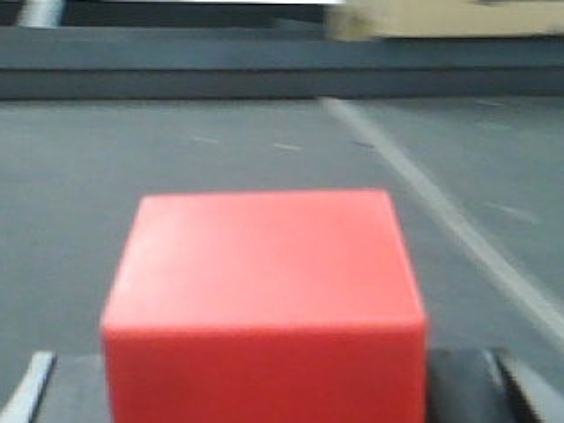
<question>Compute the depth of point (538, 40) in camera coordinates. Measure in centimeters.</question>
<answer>125.7 cm or so.</answer>
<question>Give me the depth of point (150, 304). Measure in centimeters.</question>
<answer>Approximately 9.9 cm.</answer>
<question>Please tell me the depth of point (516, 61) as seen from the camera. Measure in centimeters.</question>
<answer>Roughly 115.9 cm.</answer>
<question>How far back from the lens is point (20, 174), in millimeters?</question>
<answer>Maybe 860 mm.</answer>
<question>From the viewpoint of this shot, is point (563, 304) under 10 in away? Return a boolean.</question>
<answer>false</answer>
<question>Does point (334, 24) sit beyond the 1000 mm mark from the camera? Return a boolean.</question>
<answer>true</answer>
